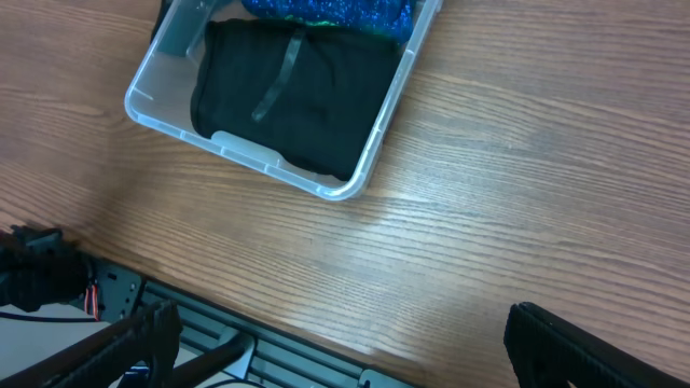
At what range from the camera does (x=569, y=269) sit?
1.256 ft

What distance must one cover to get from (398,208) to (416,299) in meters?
0.109

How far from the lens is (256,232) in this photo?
46.1 cm

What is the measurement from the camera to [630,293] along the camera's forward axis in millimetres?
368

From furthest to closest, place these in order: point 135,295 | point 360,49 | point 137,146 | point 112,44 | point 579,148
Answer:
point 112,44, point 137,146, point 135,295, point 579,148, point 360,49

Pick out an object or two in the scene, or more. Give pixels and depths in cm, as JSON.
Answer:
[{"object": "metal rail", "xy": [313, 356], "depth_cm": 40.1}, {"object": "container", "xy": [371, 151], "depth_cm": 31.4}]

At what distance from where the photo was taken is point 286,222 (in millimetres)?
456

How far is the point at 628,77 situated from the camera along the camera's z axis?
1.334ft

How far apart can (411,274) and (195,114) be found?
1.045 ft

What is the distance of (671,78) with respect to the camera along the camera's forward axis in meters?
0.398

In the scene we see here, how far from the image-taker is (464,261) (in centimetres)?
40.5

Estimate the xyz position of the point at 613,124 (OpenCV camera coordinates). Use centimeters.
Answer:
(31.4, -7.9, 40.0)

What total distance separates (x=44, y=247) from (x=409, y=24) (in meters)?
0.554

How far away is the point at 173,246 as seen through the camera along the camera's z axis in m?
0.481

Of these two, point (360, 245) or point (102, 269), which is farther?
point (102, 269)

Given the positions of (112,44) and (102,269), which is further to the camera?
(112,44)

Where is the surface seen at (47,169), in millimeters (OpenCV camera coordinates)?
(-466, -36, 549)

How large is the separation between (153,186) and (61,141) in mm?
195
